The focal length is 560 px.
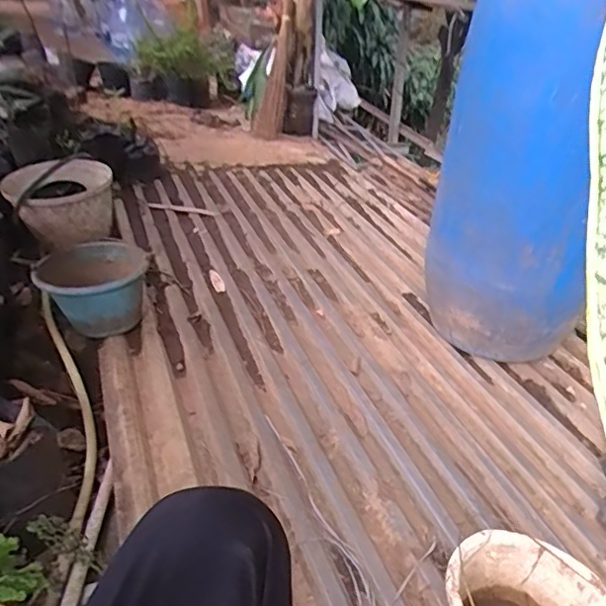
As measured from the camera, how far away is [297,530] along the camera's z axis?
36.64 inches

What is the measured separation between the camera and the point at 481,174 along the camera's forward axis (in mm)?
1303

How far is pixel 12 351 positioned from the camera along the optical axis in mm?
1316

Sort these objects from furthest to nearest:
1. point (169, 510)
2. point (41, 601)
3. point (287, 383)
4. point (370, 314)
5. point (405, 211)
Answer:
1. point (405, 211)
2. point (370, 314)
3. point (287, 383)
4. point (41, 601)
5. point (169, 510)

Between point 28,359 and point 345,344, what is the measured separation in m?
0.726

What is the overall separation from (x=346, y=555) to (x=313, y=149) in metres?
2.180

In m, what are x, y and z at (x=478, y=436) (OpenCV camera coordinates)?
(0.381, 0.289, 1.163)

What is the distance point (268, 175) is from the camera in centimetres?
244.5

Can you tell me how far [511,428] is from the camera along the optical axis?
120.0 centimetres

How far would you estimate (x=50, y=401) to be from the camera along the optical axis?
1.260m

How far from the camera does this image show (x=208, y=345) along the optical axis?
54.91 inches

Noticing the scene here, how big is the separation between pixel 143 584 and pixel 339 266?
1.474 meters

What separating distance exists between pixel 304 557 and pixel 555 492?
1.717ft

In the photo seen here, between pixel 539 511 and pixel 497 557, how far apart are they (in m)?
0.301

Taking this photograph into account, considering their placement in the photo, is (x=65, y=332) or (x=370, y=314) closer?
(x=65, y=332)

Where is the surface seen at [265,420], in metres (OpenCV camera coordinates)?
(-0.078, 0.248, 1.175)

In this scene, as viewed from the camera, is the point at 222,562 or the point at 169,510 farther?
the point at 169,510

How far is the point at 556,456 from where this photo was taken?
114.2 centimetres

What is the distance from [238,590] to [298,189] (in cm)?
209.7

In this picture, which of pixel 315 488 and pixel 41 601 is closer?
pixel 41 601

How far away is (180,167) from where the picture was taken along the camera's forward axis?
7.691 feet

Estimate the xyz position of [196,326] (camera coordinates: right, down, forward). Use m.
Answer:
(-0.263, 0.063, 1.445)

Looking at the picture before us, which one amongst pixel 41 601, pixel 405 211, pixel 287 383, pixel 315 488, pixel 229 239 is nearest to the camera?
pixel 41 601
